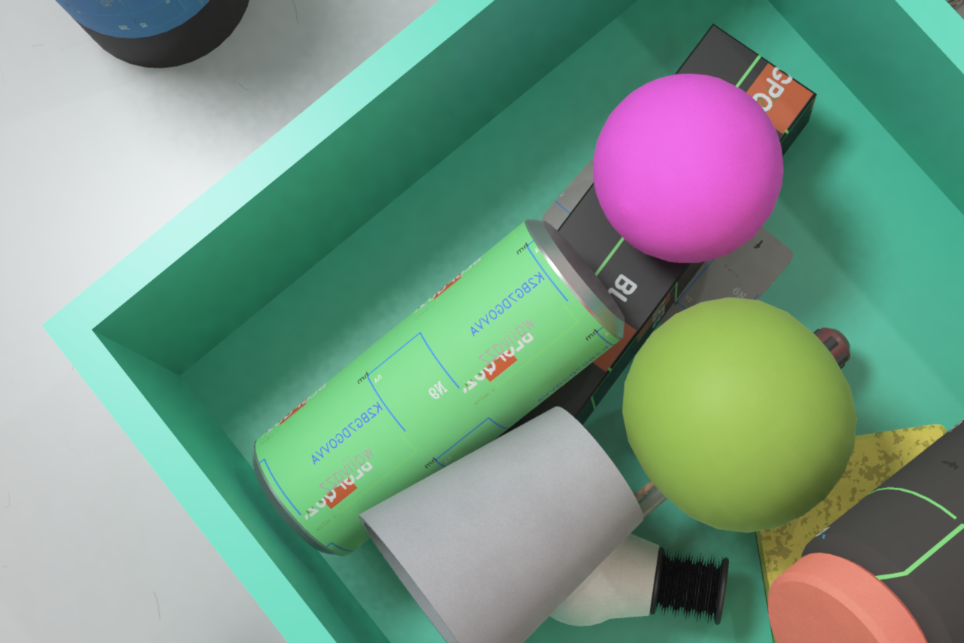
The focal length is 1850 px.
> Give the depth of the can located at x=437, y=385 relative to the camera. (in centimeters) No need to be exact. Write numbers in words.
Sixty-three centimetres
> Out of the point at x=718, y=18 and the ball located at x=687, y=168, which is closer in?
The ball located at x=687, y=168
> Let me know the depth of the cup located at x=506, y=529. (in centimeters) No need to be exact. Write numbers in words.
Sixty centimetres
